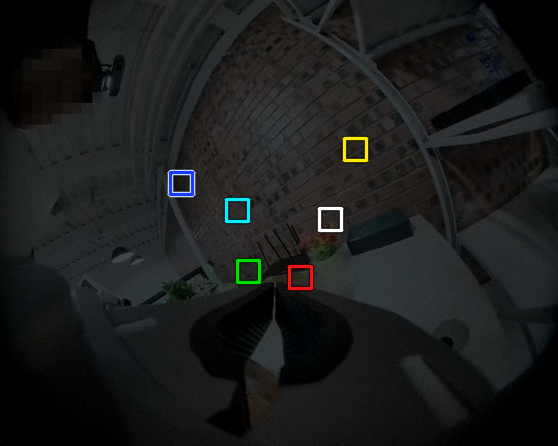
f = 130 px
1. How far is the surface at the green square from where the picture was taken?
about 47.6 inches
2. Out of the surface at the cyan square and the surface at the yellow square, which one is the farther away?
the surface at the cyan square
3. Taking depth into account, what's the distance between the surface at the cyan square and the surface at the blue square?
about 44.4 inches
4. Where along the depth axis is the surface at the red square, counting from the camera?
about 12.5 inches
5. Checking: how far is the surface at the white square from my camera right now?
about 25.0 inches
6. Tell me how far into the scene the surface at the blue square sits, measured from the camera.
about 57.8 inches
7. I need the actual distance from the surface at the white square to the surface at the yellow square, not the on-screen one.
about 13.5 inches
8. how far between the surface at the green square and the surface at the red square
about 40.1 inches
